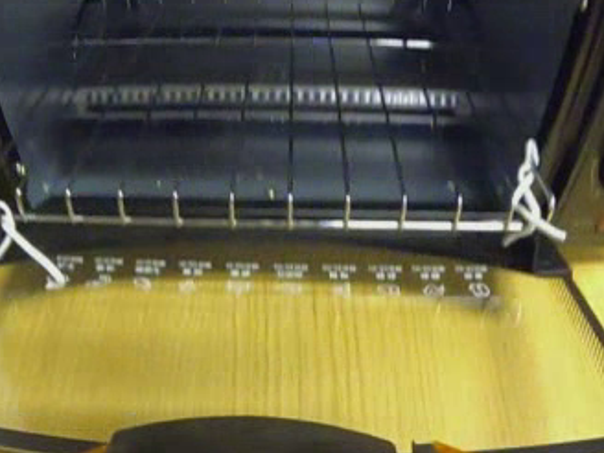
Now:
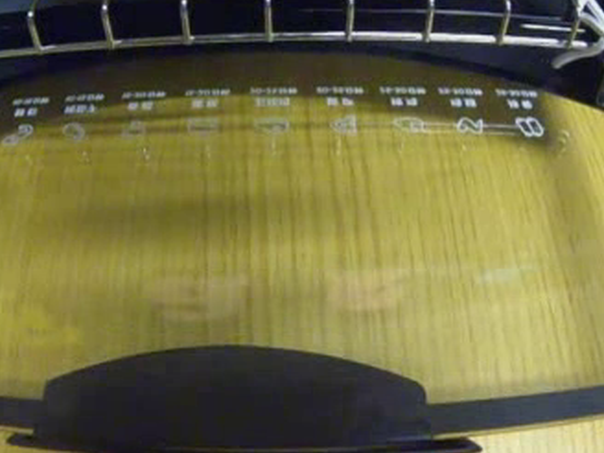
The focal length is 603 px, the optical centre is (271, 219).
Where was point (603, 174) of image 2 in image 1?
[540, 326]
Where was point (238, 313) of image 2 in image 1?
[257, 426]
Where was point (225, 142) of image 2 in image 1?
[253, 302]
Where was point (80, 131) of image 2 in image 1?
[146, 284]
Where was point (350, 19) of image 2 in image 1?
[347, 213]
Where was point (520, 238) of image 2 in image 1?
[471, 377]
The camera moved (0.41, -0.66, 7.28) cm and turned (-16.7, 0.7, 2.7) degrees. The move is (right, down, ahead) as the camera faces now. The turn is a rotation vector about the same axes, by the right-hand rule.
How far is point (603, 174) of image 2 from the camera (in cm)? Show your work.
Match in image 1: (540, 326)
Lens distortion: too large to triangulate
Depth ≈ 20.8 cm
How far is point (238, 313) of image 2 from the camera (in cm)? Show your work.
Match in image 1: (257, 426)
Lens distortion: too large to triangulate
Depth ≈ 18.0 cm
